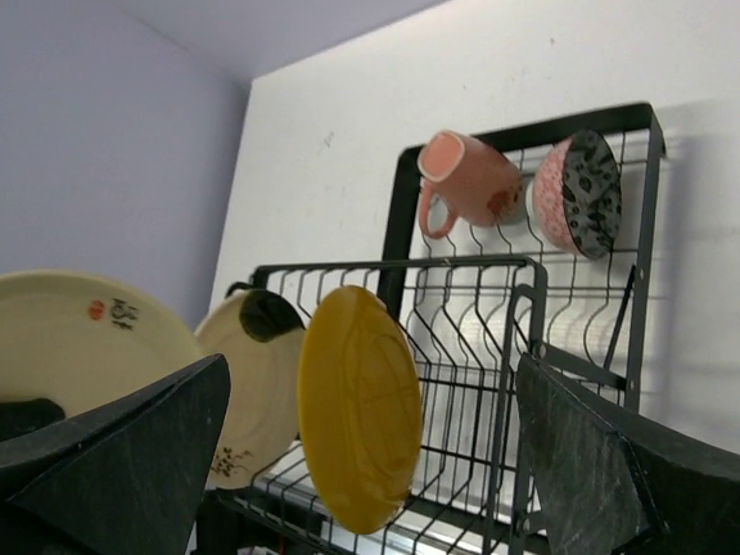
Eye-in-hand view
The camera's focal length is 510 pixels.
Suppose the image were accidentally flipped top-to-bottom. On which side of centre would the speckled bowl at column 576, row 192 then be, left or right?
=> Right
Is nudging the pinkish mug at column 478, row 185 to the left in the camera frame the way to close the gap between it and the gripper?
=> Yes
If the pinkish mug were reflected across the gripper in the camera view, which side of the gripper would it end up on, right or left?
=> Left
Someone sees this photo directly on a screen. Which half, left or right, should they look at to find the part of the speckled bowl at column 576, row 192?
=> Right
